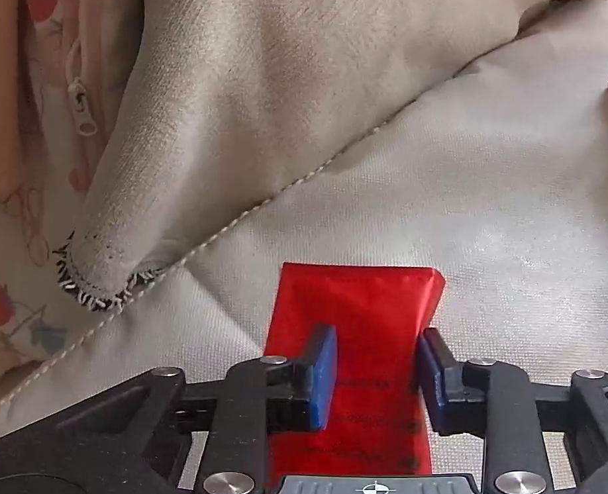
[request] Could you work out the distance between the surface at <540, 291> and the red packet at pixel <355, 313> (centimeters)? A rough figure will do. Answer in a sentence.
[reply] I'd say 7 cm.
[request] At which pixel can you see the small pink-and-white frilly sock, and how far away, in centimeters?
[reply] I can't answer that: there isn't a small pink-and-white frilly sock in the photo.
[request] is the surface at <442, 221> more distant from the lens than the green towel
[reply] I can't answer that: there isn't a green towel in the photo.
